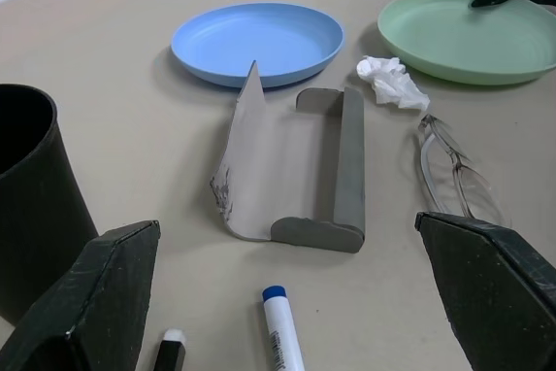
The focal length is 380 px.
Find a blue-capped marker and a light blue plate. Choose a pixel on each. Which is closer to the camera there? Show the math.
Blue-capped marker: pixel (283, 340), depth ≈ 19.4 cm
Light blue plate: pixel (292, 40), depth ≈ 44.7 cm
Compare the depths: 19.4 < 44.7
Closer to the camera: blue-capped marker
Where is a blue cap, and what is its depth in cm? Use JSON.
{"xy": [275, 291], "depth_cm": 21.5}
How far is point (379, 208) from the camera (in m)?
0.271
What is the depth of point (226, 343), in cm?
21.0
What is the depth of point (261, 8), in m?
0.494
